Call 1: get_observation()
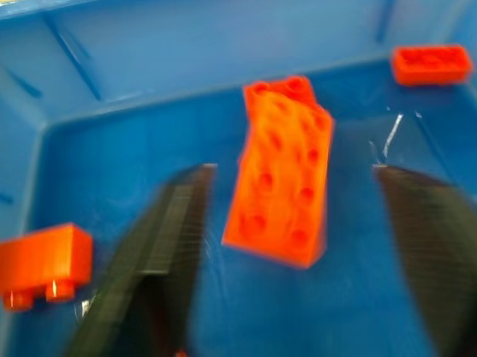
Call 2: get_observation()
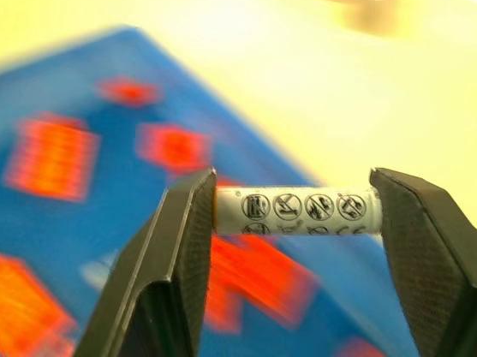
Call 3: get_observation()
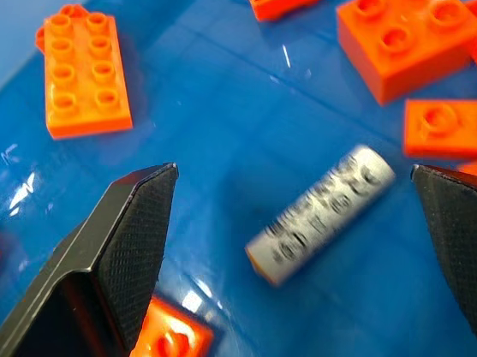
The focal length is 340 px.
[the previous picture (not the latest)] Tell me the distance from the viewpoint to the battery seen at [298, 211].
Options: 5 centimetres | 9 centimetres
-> 9 centimetres
